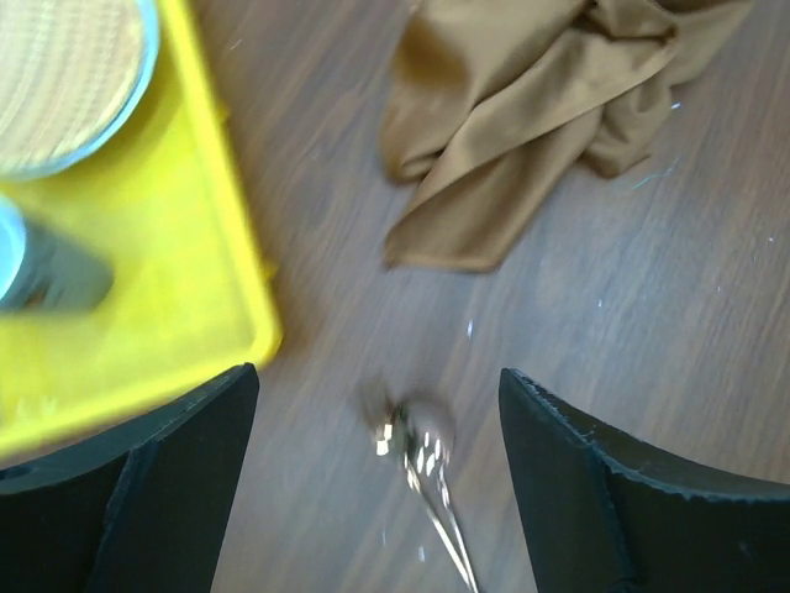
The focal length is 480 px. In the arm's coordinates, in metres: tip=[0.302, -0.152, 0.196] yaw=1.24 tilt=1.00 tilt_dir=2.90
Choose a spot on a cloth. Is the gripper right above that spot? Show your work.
Cloth: at (511, 89)
Where the gripper would land: (422, 377)
Offset right in the picture ≈ 0.060 m
Offset up in the picture ≈ 0.174 m
Picture right, in the arm's axes = (cos(yaw), sin(yaw)) = (cos(1.24), sin(1.24)) = (0.325, 0.946)
Picture up, in the arm's axes = (-sin(yaw), cos(yaw)) = (-0.946, 0.325)
Move = offset right · picture right + offset up · picture up = 0.060 · (0.325, 0.946) + 0.174 · (-0.946, 0.325) = (-0.145, 0.113) m
Goal = tip + move = (0.302, -0.152) + (-0.145, 0.113) = (0.157, -0.039) m
Distance to move = √((-0.145)² + 0.113²) = 0.184 m
Lined up (within 0.02 m)? 0.184 ≥ 0.02, so no
